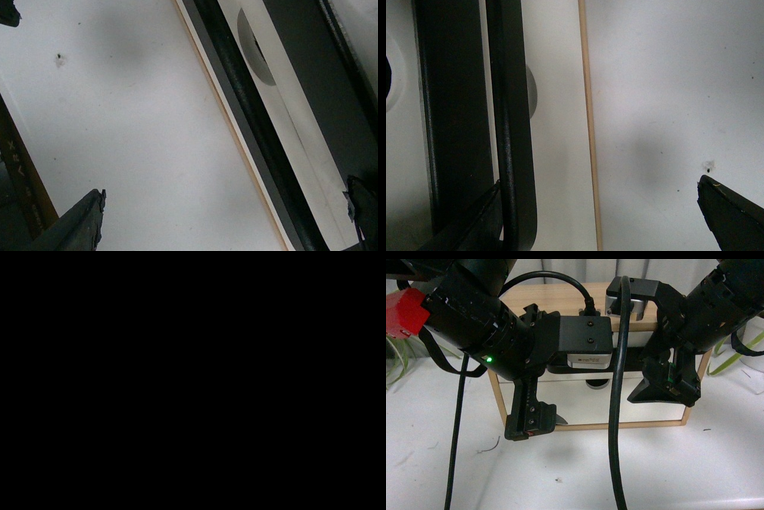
What's the horizontal offset of the handle at column 260, row 128 from the tool tip in this view? No need to be exact.
Answer:
Right by 14 mm.
How far from the camera would you say the handle at column 260, row 128 is? No need to be exact.
Answer:
90 mm.
